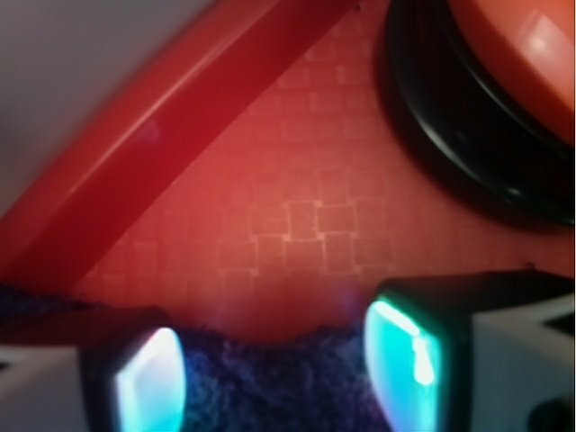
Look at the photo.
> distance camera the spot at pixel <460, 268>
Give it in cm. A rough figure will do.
7 centimeters
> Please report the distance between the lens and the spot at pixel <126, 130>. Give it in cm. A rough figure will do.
7 centimeters
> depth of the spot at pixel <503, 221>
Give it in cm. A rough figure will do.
7 centimeters
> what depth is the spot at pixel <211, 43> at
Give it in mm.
73 millimeters
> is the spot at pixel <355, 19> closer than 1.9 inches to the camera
Nope
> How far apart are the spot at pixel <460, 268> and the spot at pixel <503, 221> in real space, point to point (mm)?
18 millimeters
